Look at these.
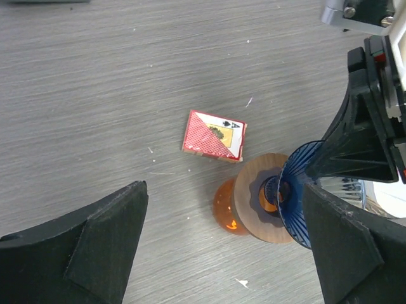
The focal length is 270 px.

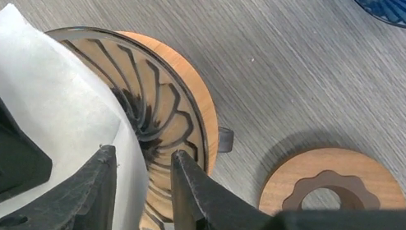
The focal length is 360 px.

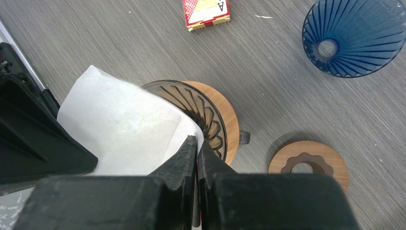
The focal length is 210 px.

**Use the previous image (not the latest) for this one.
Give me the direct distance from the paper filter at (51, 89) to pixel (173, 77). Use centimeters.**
5.5

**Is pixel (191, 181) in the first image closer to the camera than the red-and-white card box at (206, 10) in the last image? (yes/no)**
No

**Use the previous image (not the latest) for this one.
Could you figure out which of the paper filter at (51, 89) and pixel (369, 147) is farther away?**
pixel (369, 147)

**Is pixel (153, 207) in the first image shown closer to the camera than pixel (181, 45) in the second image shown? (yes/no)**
No

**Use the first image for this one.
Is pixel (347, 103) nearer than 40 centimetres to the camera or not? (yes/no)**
Yes

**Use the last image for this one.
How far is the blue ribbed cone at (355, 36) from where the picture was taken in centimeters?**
24.6

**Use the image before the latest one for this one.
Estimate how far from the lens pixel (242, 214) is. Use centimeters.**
8.3

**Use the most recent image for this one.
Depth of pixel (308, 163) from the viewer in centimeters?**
28.5

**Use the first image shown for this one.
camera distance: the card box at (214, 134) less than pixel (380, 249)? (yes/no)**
No

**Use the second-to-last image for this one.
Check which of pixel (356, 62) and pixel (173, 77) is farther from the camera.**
pixel (356, 62)

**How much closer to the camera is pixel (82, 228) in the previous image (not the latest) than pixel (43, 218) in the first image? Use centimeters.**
32.0

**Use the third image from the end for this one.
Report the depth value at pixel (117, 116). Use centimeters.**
43.9

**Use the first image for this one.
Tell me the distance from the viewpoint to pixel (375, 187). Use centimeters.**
27.9

